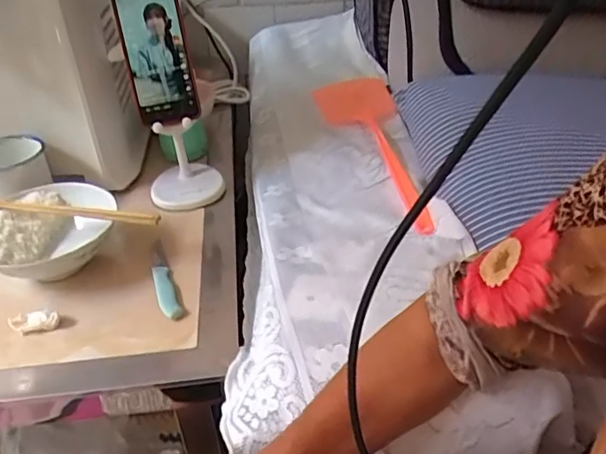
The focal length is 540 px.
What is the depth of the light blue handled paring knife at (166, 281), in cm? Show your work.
Edge pixels: (154, 244), (180, 318)
Actual size across the view ≈ 8.5 cm
Size in pixels = √((180 - 154)² + (318 - 244)²) = 78 px
Distance from the camera = focal length · actual size / size in pixels = 540 · 8.5 / 78 = 58.8 cm
